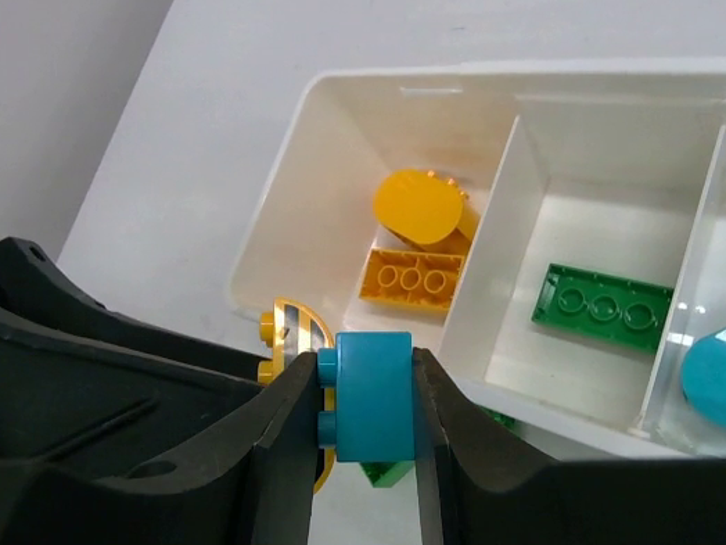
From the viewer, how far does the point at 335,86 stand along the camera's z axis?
30.9 centimetres

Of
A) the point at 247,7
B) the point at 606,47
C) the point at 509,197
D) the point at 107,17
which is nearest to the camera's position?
the point at 509,197

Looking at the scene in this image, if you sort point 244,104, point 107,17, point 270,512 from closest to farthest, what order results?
point 270,512 < point 244,104 < point 107,17

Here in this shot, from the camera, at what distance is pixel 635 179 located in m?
0.272

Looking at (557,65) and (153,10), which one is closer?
(557,65)

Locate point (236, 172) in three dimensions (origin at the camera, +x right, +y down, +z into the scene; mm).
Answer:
(-107, -84, 470)

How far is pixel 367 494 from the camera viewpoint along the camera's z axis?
12.11 inches

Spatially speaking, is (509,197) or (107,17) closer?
(509,197)

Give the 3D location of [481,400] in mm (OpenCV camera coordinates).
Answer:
(43, 46, 196)

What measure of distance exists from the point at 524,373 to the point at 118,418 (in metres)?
0.201

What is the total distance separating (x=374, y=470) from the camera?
0.935 ft

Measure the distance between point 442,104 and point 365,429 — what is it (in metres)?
0.201

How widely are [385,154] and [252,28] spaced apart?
26.3cm

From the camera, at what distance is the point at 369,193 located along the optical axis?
1.168 ft

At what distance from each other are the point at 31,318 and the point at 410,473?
19.9 cm

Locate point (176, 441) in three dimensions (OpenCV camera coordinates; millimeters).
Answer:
(-50, 45, 146)

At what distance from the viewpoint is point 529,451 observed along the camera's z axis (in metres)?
0.078

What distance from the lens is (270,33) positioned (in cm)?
51.1

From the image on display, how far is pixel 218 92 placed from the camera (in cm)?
52.5

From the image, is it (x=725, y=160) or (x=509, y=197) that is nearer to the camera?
(x=725, y=160)

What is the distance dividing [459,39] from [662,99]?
0.204 metres

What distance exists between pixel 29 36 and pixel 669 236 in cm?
64.2

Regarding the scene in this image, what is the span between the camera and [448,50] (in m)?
0.387
